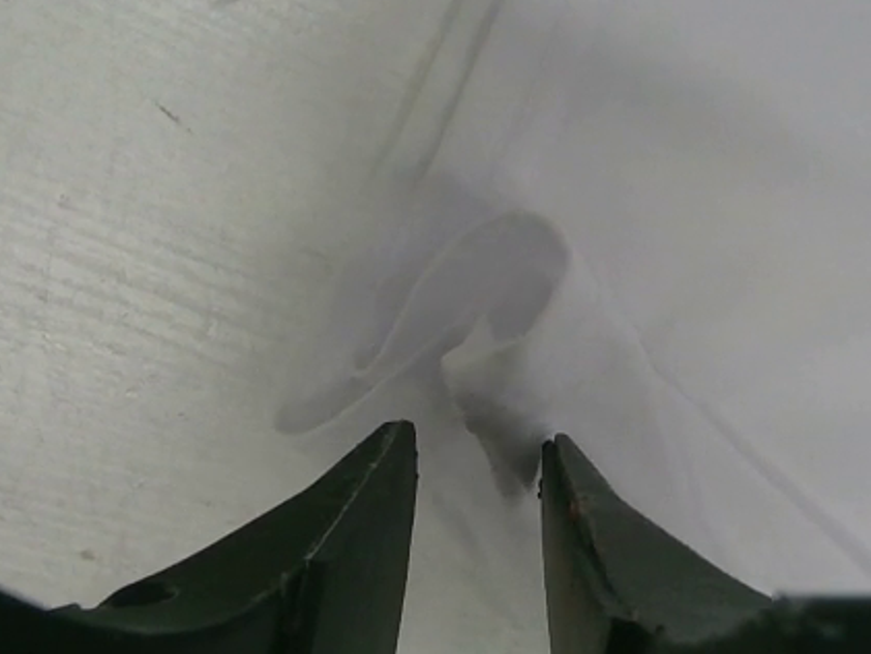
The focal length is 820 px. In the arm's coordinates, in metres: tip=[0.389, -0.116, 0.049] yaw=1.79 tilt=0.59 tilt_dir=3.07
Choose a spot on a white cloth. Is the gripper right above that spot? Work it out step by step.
White cloth: pixel (789, 218)
Going straight down, the gripper lands at: (454, 385)
Offset right in the image ≈ 0.074 m
Offset up in the image ≈ 0.036 m
Image right, in the arm's axes = (cos(yaw), sin(yaw)) = (cos(1.79), sin(1.79)) = (-0.217, 0.976)
Image up, in the arm's axes = (-sin(yaw), cos(yaw)) = (-0.976, -0.217)
Move = offset right · image right + offset up · image up = 0.074 · (-0.217, 0.976) + 0.036 · (-0.976, -0.217) = (-0.051, 0.064) m
Target = tip + move = (0.389, -0.116) + (-0.051, 0.064) = (0.338, -0.052) m
Length of the move = √((-0.051)² + 0.064²) = 0.082 m
Lined up (within 0.02 m)? 0.082 ≥ 0.02, so no
